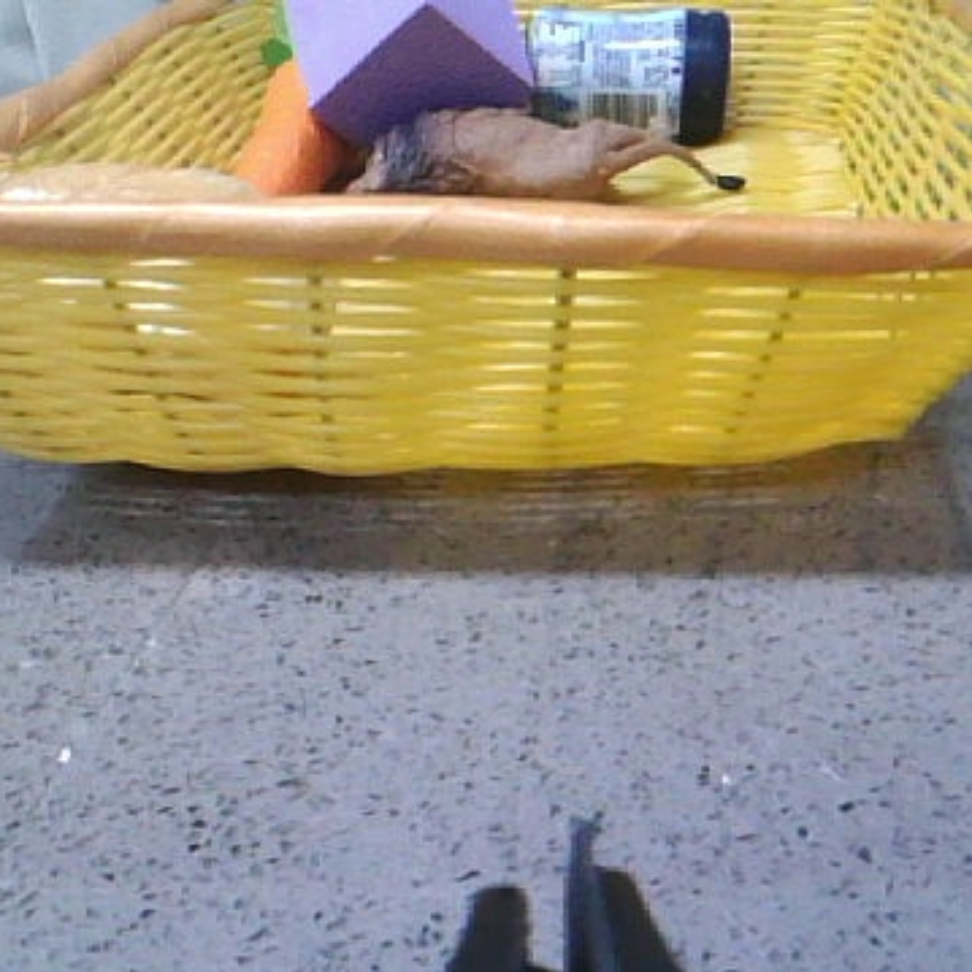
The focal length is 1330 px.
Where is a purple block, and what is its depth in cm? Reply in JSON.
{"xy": [383, 60], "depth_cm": 45.0}
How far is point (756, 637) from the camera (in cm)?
25.8
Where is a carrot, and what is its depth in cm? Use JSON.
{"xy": [291, 155], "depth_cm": 44.8}
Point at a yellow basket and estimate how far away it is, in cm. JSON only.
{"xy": [948, 177], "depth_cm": 36.0}
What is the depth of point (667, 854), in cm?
21.0
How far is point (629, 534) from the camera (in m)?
0.294
